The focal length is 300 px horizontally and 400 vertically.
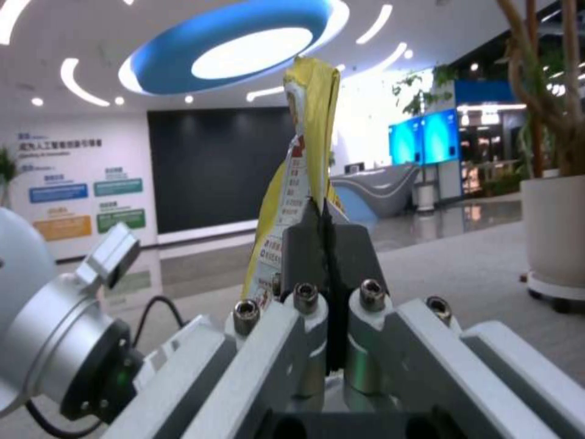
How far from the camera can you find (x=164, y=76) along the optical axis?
4.803 metres

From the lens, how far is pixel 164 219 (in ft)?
18.421

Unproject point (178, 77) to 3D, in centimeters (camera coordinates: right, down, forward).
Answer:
(-189.8, -182.8, 488.5)

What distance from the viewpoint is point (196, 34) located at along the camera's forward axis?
4052 mm

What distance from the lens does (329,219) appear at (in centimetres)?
12.3

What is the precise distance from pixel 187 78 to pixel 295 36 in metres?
1.934

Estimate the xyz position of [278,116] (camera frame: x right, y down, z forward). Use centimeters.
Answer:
(-25.4, -166.8, 618.2)

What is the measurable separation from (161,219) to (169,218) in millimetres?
146

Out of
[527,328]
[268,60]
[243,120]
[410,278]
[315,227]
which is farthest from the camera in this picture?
[243,120]

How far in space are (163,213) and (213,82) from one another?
6.921 ft

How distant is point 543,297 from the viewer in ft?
4.491

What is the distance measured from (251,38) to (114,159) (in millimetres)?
3258

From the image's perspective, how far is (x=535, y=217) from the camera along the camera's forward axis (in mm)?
1371

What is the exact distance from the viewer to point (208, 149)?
5862mm

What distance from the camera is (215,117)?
19.400 feet

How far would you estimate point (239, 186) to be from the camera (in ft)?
19.540

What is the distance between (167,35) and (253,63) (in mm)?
1341

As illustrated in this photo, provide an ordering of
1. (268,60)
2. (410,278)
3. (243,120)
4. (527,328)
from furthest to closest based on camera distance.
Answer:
(243,120) → (268,60) → (410,278) → (527,328)

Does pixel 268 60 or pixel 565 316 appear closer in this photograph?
pixel 565 316

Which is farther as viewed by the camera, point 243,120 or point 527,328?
point 243,120

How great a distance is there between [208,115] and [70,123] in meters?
2.487

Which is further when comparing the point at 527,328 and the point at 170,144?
the point at 170,144

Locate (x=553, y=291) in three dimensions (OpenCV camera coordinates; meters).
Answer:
(1.250, 0.250, 1.352)
